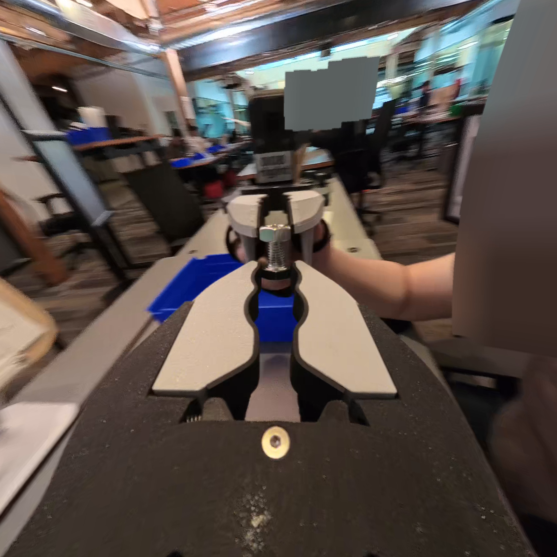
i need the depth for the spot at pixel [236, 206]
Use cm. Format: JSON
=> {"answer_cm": 15.8}
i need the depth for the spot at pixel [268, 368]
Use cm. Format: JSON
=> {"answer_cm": 41.4}
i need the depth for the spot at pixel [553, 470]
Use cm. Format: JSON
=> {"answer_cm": 25.4}
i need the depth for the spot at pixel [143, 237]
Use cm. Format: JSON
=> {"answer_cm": 341.9}
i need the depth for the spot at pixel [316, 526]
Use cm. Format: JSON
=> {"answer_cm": 3.9}
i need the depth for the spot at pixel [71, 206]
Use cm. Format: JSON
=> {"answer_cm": 74.1}
